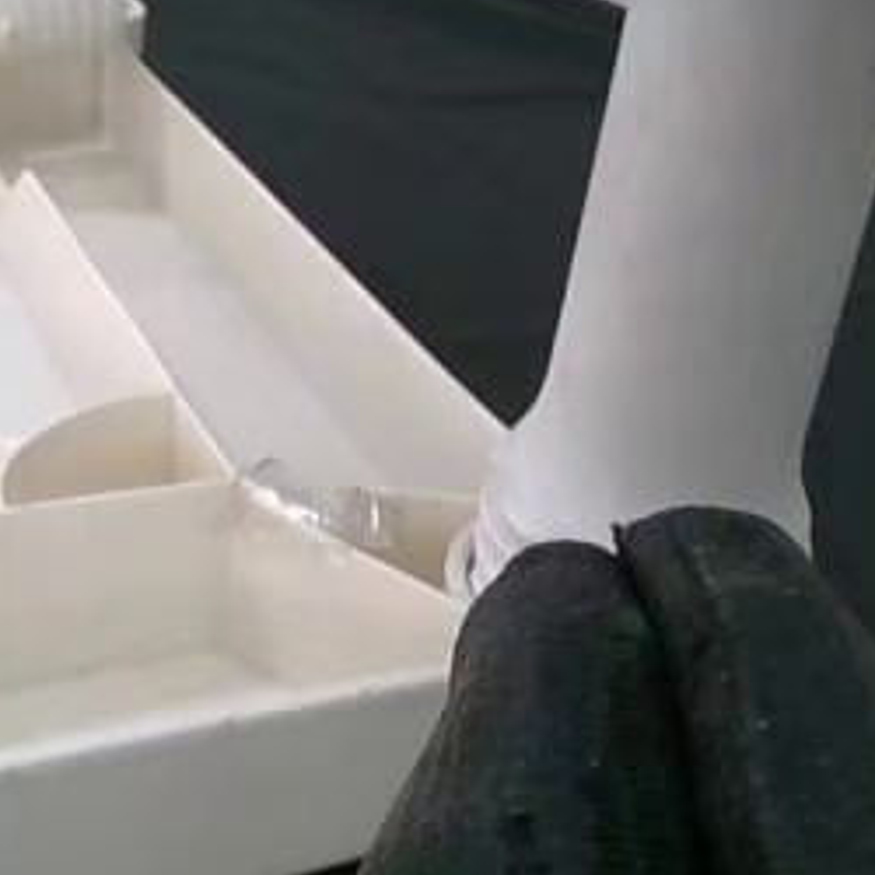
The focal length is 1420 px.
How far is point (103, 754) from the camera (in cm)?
16.2
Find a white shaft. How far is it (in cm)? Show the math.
Position in the image: (754, 288)
Endpoints: (582, 223), (845, 282)
Span in the image = √((845 − 582)² + (282 − 223)²) = 270 px
Actual span ≈ 3.4 cm
Depth = focal length × actual span ÷ span in the image = 1420 × 3.4 ÷ 270 = 17.9 cm
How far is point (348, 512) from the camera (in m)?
0.20
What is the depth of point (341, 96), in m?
0.54
